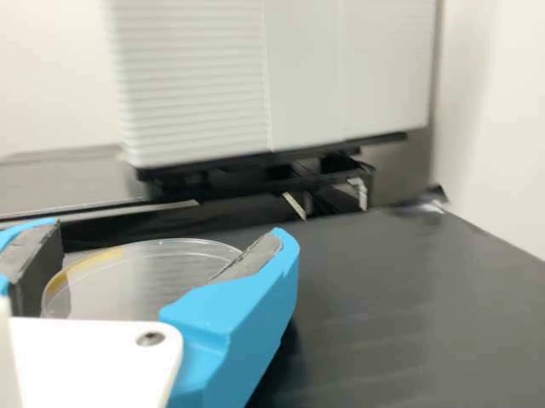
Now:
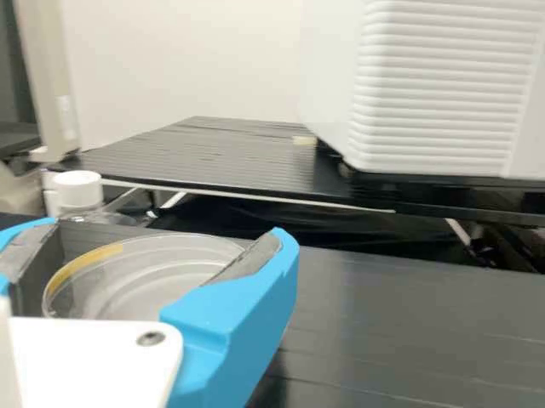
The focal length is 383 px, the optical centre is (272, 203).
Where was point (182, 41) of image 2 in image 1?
out of view
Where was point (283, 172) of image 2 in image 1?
[92, 189]
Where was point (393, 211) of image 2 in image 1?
[196, 201]
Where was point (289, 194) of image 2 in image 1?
[90, 209]
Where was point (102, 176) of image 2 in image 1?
out of view
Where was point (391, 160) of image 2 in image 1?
[164, 152]
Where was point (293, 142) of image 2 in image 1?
[116, 158]
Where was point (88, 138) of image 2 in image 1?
out of view
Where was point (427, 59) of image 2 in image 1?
[165, 52]
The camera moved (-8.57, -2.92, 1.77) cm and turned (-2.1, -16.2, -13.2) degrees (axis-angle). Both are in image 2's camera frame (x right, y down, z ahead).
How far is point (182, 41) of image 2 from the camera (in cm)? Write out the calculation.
Same point in image 1: out of view, so can't triangulate
Depth ≈ 102.3 cm
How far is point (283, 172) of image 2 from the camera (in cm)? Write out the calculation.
Same point in image 1: (92, 189)
Lens distortion: small
Corrected for the turn = (92, 189) rotated by (2.1, 16.2, 13.2) degrees = (219, 151)
Parallax in x = 219 − 283 = -64 px
Pixels from centre = 219 − 272 = -53 px
Depth = (focal length × move right − pixels from centre × move ahead) / parallax = (383 × (-8.57) − (-53) × 1.77) / (-64) = (-3282.31 − (-93.81)) / (-64) = -3188.5 / (-64) = 49.8 cm
